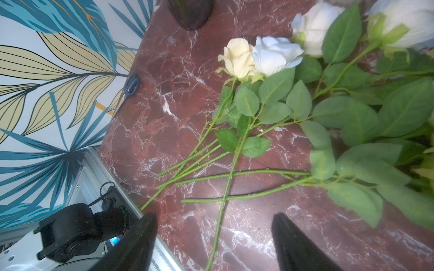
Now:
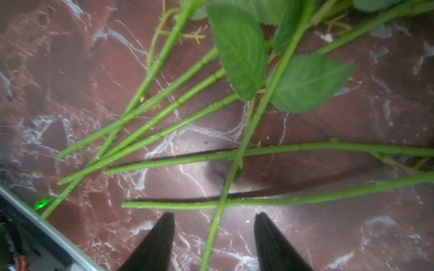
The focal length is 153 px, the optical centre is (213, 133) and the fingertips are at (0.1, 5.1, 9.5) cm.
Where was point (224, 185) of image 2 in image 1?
[225, 189]
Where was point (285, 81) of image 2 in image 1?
[245, 145]
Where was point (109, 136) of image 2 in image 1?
[180, 167]
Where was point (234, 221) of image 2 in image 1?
[230, 209]
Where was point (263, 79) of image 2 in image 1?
[238, 144]
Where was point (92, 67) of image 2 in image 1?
[178, 138]
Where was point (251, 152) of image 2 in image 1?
[236, 173]
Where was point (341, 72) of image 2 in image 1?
[267, 142]
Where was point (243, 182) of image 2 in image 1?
[234, 188]
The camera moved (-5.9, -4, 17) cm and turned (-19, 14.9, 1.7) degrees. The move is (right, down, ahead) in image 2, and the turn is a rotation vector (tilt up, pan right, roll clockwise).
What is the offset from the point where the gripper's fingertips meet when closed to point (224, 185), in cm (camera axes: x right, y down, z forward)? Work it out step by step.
Same point in image 1: (225, 189)
Lens distortion: small, but non-square pixels can throw off triangulation
Depth ≈ 13.0 cm
Right of the camera ≈ 1.0 cm
Down from the camera ≈ 4.2 cm
From the fingertips = (right, down, depth) − fingertips = (1.0, 4.2, 13.0) − (0.1, 5.1, 9.5) = (0.9, -0.9, 3.5) cm
Is that point where the fingertips would close? no
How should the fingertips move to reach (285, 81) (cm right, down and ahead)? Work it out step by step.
Same point in image 1: (245, 145)
Lens distortion: small
Corrected for the turn = (245, 145) rotated by (19, -14.9, -1.7) degrees = (204, 93)
Disparity in x = 204 − 285 = -81 px
Pixels from centre = 204 − 213 = -9 px
Depth = (focal length × move right − pixels from centre × move ahead) / disparity = (153 × (-5.9) − (-9) × 17) / (-81) = (-902.7 − (-153)) / (-81) = -749.7 / (-81) = 9.3 cm
Right of the camera ≈ 4.4 cm
Down from the camera ≈ -2.9 cm
From the fingertips = (right, down, depth) − fingertips = (4.4, -2.9, 9.3) − (0.1, 5.1, 9.5) = (4.3, -8.0, -0.2) cm
Is that point where the fingertips would close? no
